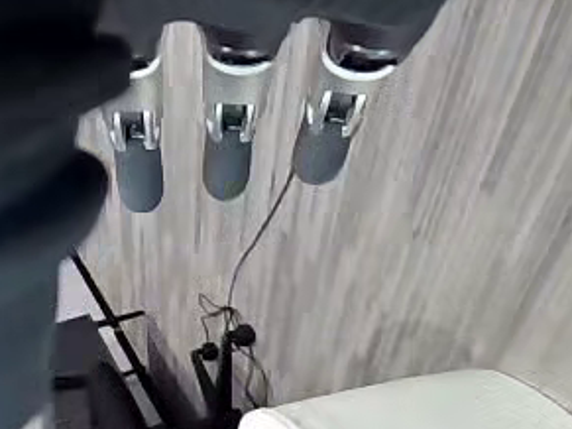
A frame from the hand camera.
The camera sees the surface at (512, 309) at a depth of 93.8cm.
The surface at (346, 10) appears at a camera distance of 7.8cm.
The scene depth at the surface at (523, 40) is 80.5cm.
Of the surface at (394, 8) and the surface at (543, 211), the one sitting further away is the surface at (543, 211).
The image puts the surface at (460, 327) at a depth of 104.3cm.
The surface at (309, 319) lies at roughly 148.9cm from the camera.
